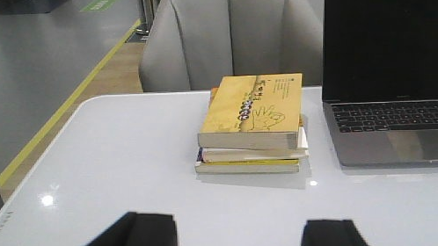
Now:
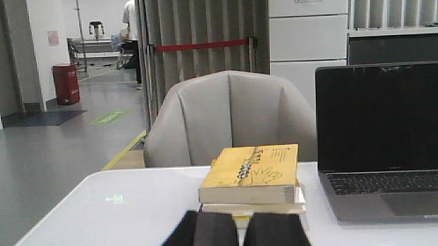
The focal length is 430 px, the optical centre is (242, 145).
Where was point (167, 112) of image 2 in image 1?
[161, 24]
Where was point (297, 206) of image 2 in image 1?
[299, 151]
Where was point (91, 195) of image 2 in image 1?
[88, 128]
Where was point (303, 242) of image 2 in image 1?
on the gripper
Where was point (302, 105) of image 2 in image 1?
[309, 16]
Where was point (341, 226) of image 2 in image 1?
[344, 170]
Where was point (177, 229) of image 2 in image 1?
on the gripper
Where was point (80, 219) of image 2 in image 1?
[78, 158]
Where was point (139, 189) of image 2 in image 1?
[136, 120]
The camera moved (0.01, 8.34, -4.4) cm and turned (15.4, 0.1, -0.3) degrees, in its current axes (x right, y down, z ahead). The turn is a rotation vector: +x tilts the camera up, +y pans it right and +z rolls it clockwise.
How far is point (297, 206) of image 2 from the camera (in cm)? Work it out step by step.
In image 1: (299, 151)
Lens distortion: small
Without the rotation = (299, 151) rotated by (-15.4, -0.1, 0.3) degrees = (300, 270)
Shift in y = 270 - 206 = 64 px
Pixels from centre = 270 - 145 = 125 px
Depth = (focal length · move down - pixels from centre · move ahead) / shift = (430 · 8.34 - 125 · (-4.4)) / 64 = (3586.2 - (-550)) / 64 = 4136.2 / 64 = 64.6 cm
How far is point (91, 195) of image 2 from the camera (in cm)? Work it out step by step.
In image 1: (88, 128)
Lens distortion: small
Without the rotation = (88, 128) rotated by (-15.4, -0.1, 0.3) degrees = (83, 245)
Shift in y = 245 - 195 = 50 px
Pixels from centre = 245 - 145 = 100 px
Depth = (focal length · move down - pixels from centre · move ahead) / shift = (430 · 8.34 - 100 · (-4.4)) / 50 = (3586.2 - (-440)) / 50 = 4026.2 / 50 = 80.5 cm
